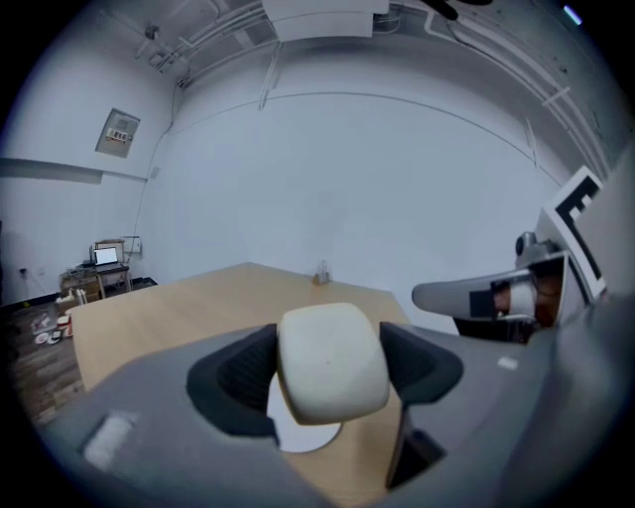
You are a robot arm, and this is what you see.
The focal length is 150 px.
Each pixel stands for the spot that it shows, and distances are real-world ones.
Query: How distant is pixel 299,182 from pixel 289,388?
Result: Approximately 37.1 inches.
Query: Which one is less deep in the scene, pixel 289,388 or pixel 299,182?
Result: Pixel 289,388.
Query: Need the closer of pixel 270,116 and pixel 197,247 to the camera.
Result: Pixel 270,116.
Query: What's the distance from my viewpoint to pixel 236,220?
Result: Approximately 37.5 inches.
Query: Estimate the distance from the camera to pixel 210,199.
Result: Approximately 38.3 inches.
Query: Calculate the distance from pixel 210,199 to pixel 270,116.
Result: Approximately 30.4 inches.
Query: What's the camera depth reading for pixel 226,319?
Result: Approximately 14.6 inches.
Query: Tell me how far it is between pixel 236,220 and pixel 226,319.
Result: Approximately 30.8 inches.
